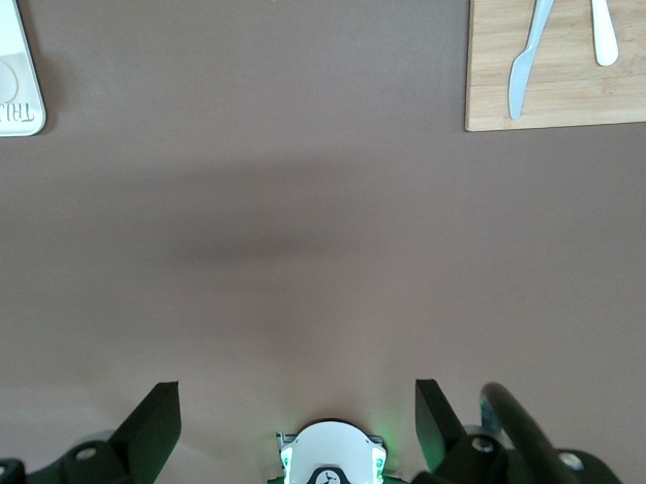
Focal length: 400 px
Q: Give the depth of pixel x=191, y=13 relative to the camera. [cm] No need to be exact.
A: 50 cm
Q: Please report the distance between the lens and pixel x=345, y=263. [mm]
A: 599 mm
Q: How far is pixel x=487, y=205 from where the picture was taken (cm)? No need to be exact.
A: 56 cm
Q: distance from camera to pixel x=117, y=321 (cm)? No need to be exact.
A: 66 cm
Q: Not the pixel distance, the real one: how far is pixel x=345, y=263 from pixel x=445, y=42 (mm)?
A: 323 mm
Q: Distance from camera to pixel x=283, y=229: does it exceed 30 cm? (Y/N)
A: Y
